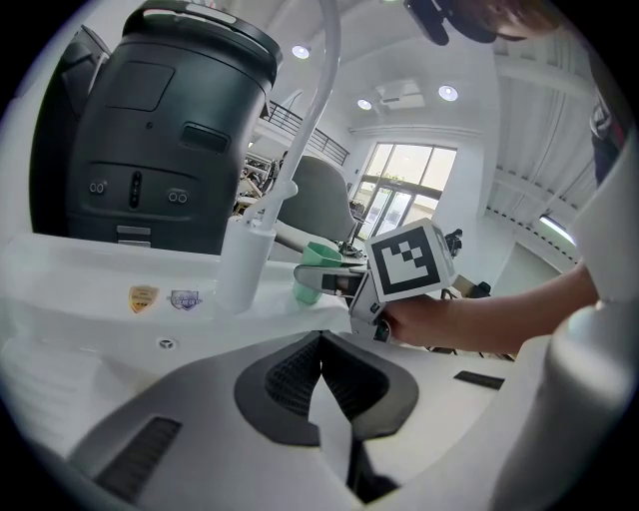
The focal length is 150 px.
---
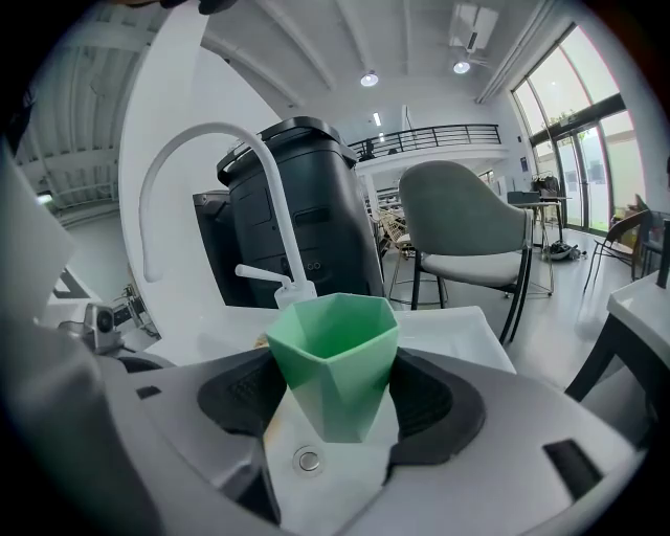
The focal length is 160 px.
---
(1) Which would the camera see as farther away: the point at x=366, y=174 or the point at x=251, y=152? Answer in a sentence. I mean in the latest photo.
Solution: The point at x=366, y=174 is farther.
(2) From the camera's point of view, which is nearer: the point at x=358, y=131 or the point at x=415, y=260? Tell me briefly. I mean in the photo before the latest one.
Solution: The point at x=415, y=260, it seems.
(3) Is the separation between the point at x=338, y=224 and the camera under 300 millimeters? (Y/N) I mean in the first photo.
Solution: N
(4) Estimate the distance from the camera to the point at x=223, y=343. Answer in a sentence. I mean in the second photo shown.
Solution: It's about 290 millimeters away.
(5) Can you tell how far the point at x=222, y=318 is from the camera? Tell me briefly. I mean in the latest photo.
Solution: About 382 millimeters.
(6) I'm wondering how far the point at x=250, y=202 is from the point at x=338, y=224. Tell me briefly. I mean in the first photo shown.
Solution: Close to 811 millimeters.
